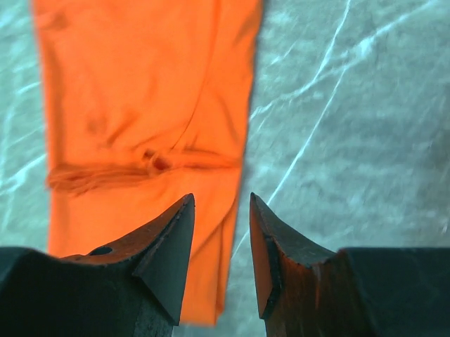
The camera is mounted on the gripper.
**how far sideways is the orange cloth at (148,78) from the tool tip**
7.3 cm to the left.

